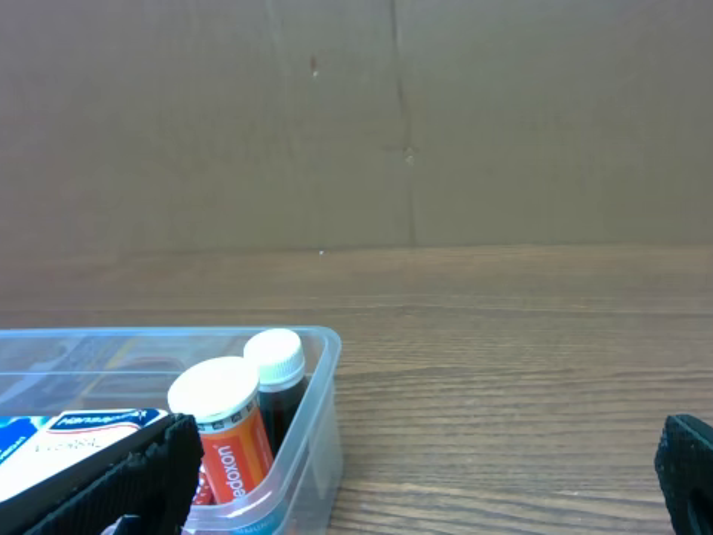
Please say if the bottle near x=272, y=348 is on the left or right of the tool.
Left
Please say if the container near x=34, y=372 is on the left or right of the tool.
Left
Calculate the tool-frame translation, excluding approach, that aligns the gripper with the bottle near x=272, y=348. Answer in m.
Left by 0.080 metres, down by 0.074 metres
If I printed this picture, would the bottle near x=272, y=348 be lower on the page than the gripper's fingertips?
No
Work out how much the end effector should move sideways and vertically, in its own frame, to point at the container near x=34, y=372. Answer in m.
Left by 0.271 metres, down by 0.135 metres
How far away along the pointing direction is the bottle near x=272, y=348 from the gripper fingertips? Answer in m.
Approx. 0.141 metres
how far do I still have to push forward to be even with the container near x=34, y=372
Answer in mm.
Approx. 198 millimetres
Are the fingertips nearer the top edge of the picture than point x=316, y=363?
No
